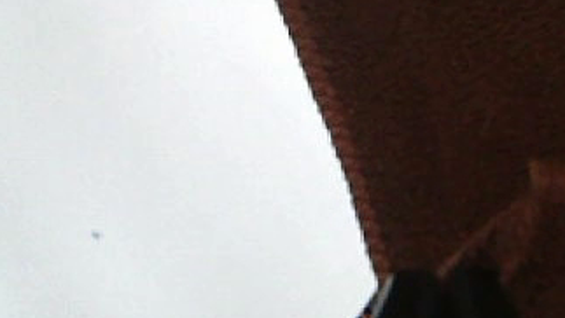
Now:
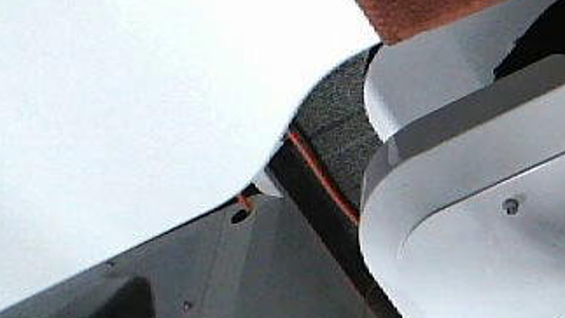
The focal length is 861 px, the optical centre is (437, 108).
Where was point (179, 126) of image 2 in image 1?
[295, 287]
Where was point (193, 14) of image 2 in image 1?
[319, 195]
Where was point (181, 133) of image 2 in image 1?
[296, 293]
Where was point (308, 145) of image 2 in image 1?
hidden
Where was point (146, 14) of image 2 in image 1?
[279, 194]
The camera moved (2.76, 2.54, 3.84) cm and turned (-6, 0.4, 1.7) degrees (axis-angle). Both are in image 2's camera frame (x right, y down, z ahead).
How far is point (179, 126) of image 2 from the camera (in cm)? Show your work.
Match in image 1: (295, 287)
Lens distortion: small
Without the rotation = (295, 287) rotated by (6, -0.4, -1.7) degrees = (295, 199)
Parallax in x = 295 - 179 = 116 px
Pixels from centre = 295 - 437 = -142 px
Depth = (focal length * move right - pixels from centre * move ahead) / parallax = (861 * 2.76 - (-142) * 3.84) / 116 = (2376.36 - (-545.28)) / 116 = 2921.64 / 116 = 25.2 cm
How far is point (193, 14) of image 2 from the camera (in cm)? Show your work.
Match in image 1: (319, 195)
Lens distortion: small
Without the rotation = (319, 195) rotated by (6, -0.4, -1.7) degrees = (315, 108)
Parallax in x = 315 - 193 = 122 px
Pixels from centre = 315 - 437 = -122 px
Depth = (focal length * move right - pixels from centre * move ahead) / parallax = (861 * 2.76 - (-122) * 3.84) / 122 = (2376.36 - (-468.48)) / 122 = 2844.84 / 122 = 23.3 cm
